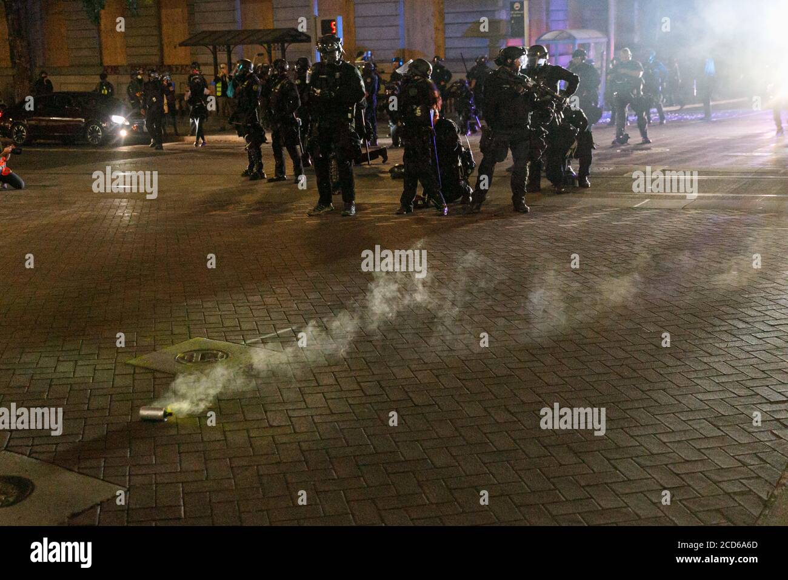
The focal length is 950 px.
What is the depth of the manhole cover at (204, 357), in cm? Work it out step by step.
Endpoints: (174, 358), (228, 355)
Real size ~ 37.7 cm
Apparent size = sqrt((228 - 174)**2 + (358 - 355)**2) = 54 px
Depth = focal length * real size / apparent size = 950 * 37.7 / 54 = 663.2 cm
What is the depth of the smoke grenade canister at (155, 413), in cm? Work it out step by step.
Endpoints: (138, 413), (172, 415)
Real size ~ 19.3 cm
Apparent size = sqrt((172 - 138)**2 + (415 - 413)**2) = 34 px
Depth = focal length * real size / apparent size = 950 * 19.3 / 34 = 539.3 cm
